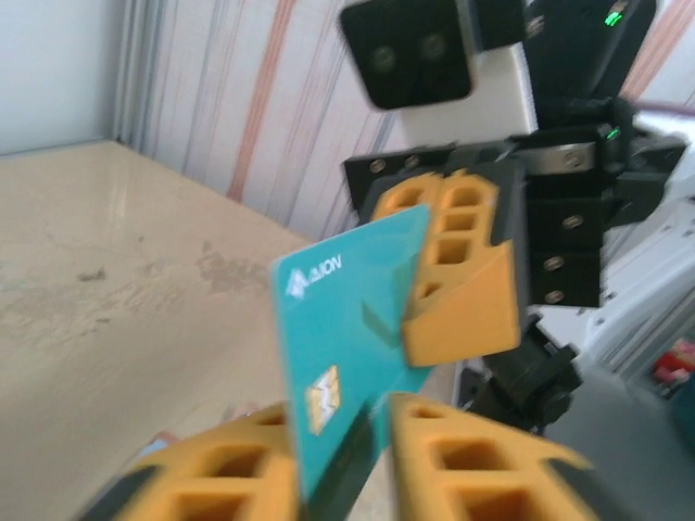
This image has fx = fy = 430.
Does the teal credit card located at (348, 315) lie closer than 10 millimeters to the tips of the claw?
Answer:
No
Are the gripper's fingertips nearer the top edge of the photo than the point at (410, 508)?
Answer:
Yes
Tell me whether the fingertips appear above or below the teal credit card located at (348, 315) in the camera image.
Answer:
Below
